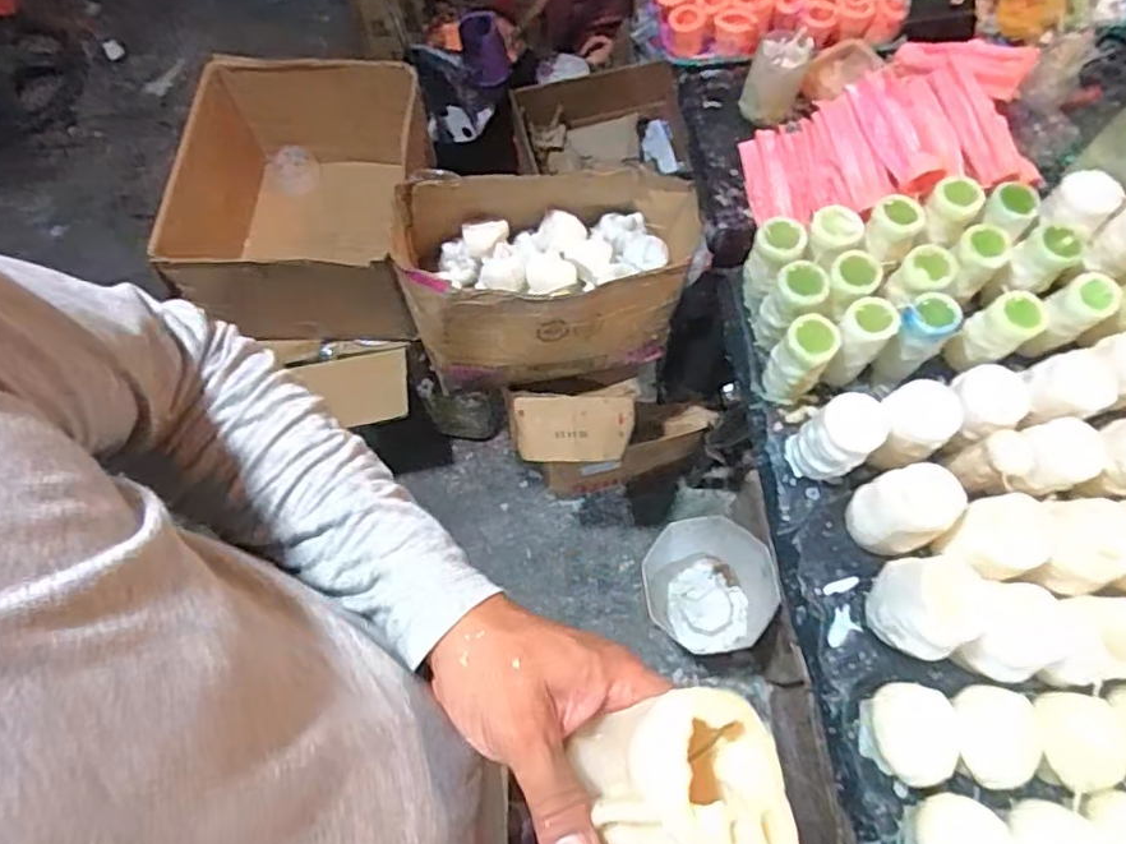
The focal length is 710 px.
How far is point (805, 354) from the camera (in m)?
0.712
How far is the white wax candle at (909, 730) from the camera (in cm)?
62.9
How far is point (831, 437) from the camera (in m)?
0.676
